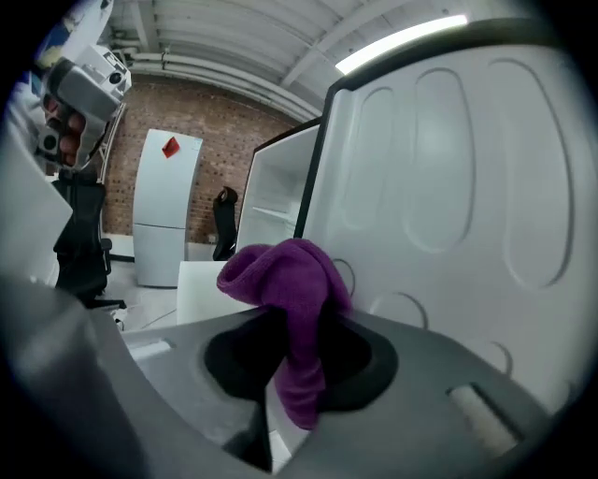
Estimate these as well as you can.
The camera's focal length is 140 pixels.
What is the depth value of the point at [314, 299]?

0.083 m

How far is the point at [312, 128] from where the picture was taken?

0.240 m

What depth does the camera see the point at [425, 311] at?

0.060 m

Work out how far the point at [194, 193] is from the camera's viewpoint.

1.449 m

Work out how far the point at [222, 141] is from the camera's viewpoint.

1.443 m

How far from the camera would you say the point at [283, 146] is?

0.342 m

